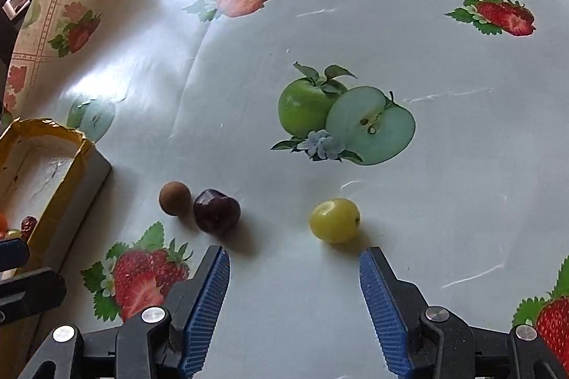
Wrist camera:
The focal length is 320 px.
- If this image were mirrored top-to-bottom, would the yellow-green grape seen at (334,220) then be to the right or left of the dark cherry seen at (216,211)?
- Right.
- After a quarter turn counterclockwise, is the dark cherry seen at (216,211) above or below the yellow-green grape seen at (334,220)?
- Below.
